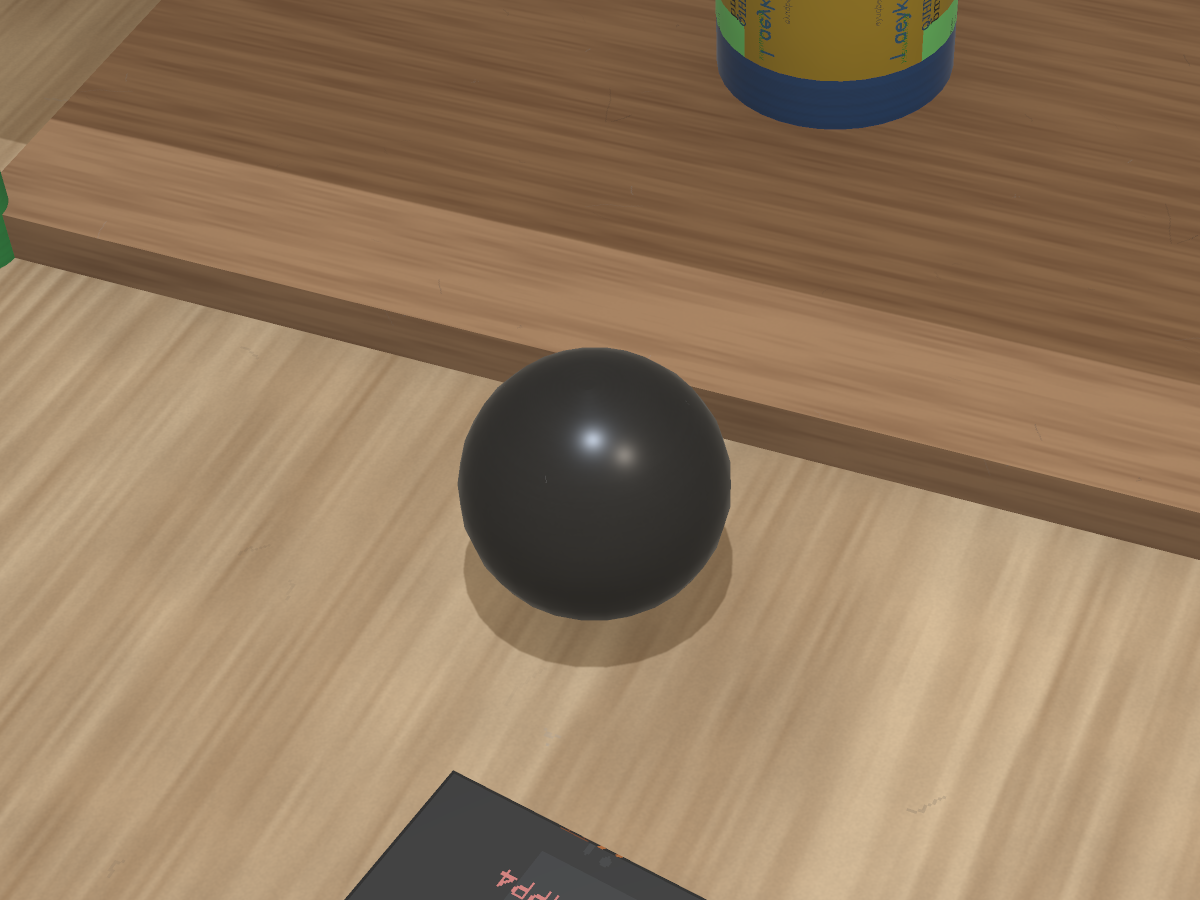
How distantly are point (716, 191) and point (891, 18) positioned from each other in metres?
0.06

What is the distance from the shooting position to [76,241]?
575 millimetres

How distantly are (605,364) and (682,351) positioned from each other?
66 mm

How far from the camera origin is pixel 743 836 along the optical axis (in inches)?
17.87

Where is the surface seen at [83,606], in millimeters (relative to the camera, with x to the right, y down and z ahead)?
(-112, 34, 505)

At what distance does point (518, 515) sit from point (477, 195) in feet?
0.46

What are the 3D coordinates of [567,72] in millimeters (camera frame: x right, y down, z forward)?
(-9, -99, 610)

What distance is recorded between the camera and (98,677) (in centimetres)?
49.1

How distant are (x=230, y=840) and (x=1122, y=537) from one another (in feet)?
0.65

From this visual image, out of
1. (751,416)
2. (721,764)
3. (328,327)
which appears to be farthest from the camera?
(328,327)

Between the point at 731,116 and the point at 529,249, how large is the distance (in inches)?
2.78

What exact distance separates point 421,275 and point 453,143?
0.05m

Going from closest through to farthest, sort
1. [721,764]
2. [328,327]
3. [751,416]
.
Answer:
[721,764]
[751,416]
[328,327]

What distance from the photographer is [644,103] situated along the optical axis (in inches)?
23.59

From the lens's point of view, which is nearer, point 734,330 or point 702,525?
point 702,525

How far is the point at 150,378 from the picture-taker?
1.822 feet

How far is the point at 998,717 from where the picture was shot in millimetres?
471

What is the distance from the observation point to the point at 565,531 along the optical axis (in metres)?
0.46

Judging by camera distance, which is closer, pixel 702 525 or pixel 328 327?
pixel 702 525

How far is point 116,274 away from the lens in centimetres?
57.8

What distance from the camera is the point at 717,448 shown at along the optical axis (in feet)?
1.55

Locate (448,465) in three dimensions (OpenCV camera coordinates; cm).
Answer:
(-3.4, 0.4, 53.0)

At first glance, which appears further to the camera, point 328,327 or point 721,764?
point 328,327
